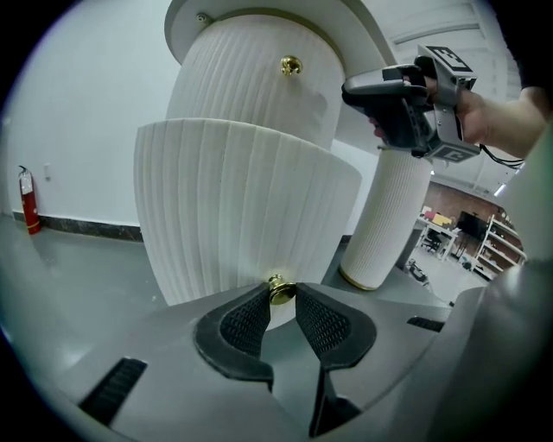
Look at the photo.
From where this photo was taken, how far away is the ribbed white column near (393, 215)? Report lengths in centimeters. 48cm.
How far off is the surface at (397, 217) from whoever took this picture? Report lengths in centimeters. 47cm.
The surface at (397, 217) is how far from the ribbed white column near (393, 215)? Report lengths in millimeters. 24mm.
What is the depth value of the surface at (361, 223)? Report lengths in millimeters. 615mm.
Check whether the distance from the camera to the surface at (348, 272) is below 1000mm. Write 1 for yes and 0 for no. 1
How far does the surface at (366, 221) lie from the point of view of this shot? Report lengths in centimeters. 58cm.
